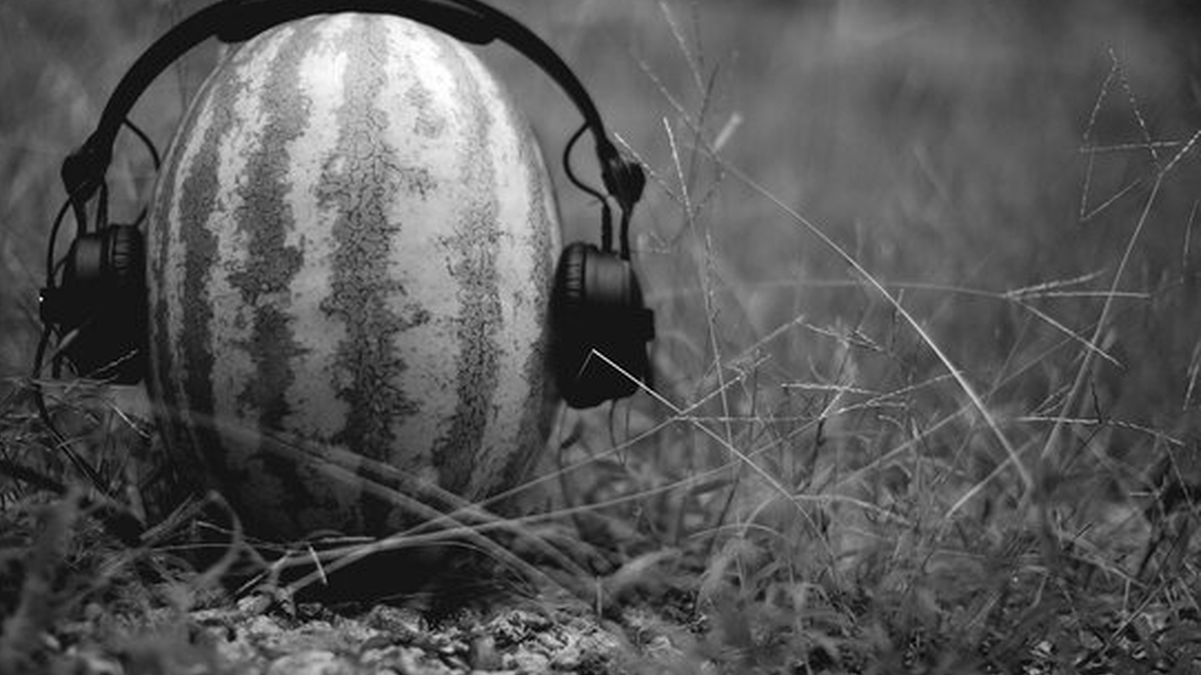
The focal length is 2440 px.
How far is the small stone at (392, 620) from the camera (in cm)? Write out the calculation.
Endpoints: (368, 614), (422, 628)
Real size ≈ 2.3 cm
Size in pixels = √((422 - 368)² + (628 - 614)²) = 56 px
Distance from the camera = focal length × real size / size in pixels = 2440 × 2.3 / 56 = 100.2 cm
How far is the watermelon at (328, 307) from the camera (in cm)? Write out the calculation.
Endpoints: (354, 12), (354, 535)
Real size ≈ 20.6 cm
Size in pixels = 535 - 12 = 523 px
Distance from the camera = focal length × real size / size in pixels = 2440 × 20.6 / 523 = 96.1 cm
